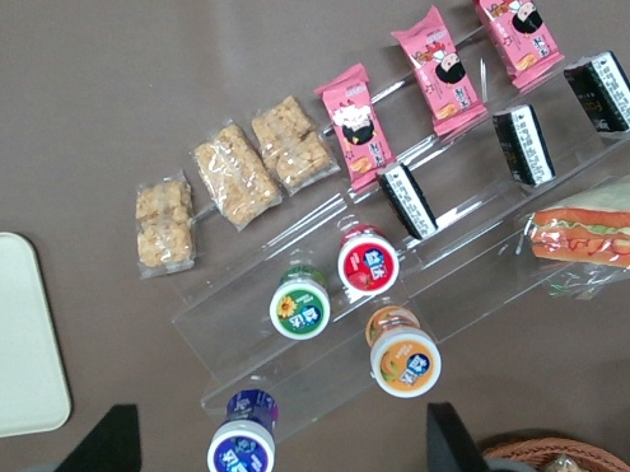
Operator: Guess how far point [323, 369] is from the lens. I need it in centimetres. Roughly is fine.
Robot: 64
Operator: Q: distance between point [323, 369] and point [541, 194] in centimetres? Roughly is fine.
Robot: 34
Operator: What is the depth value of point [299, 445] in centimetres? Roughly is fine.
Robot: 65
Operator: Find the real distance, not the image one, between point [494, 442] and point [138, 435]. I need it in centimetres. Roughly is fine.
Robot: 62
